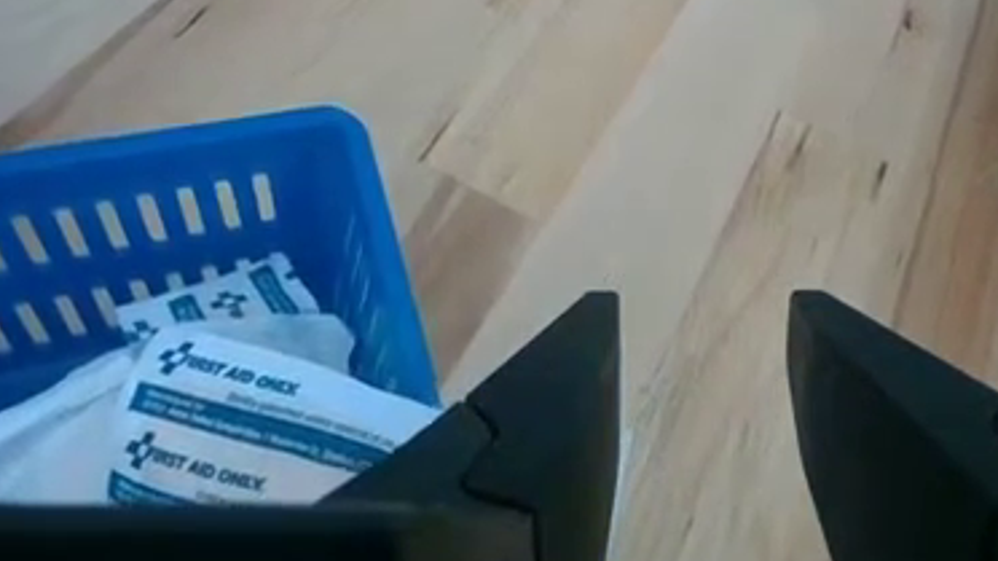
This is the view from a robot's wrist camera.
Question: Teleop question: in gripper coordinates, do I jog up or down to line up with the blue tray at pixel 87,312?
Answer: down

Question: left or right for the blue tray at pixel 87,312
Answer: left

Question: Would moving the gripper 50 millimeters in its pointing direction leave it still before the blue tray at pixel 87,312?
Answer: yes

